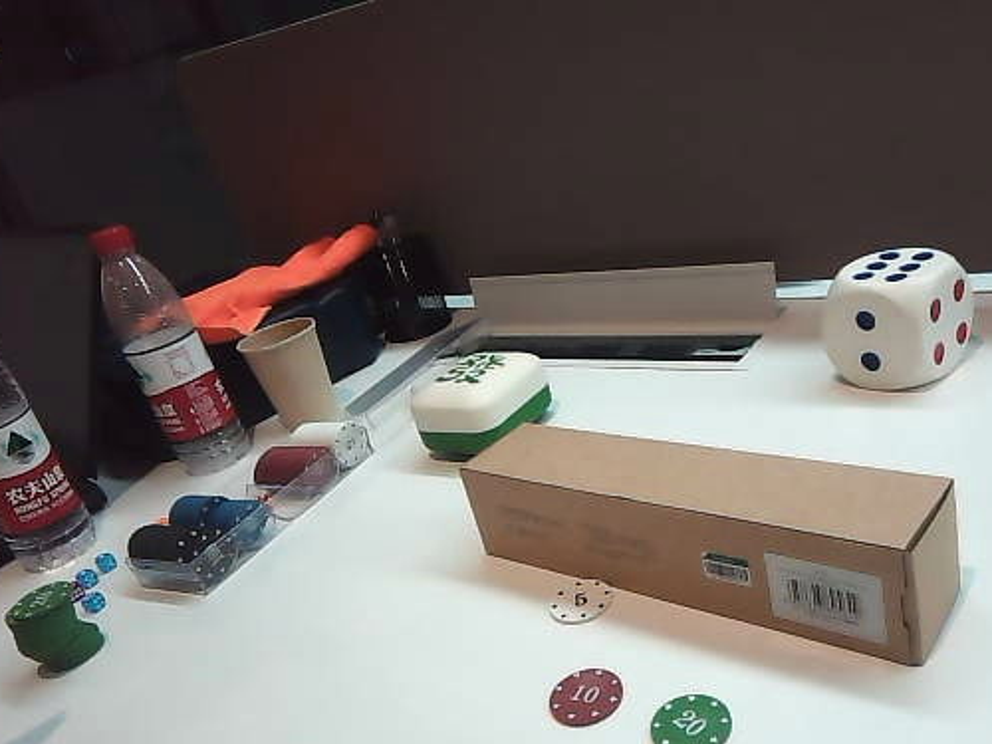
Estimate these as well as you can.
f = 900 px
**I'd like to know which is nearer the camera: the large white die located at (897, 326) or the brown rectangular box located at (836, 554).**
The brown rectangular box

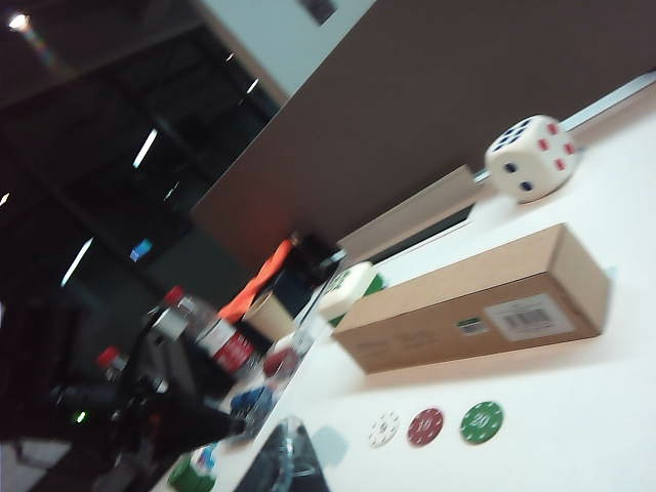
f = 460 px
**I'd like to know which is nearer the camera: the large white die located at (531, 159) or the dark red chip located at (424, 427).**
The dark red chip

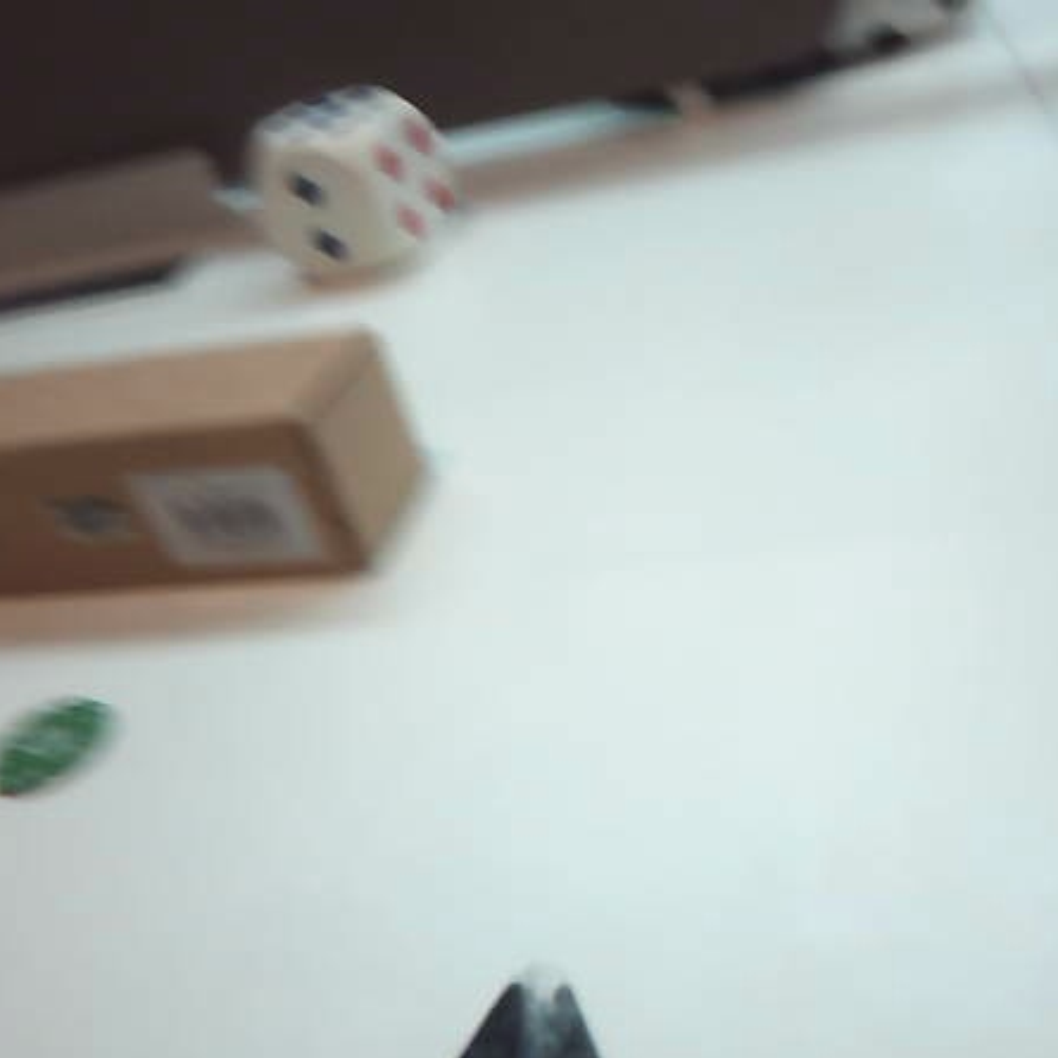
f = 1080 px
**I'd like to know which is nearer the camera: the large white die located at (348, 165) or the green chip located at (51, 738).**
The green chip

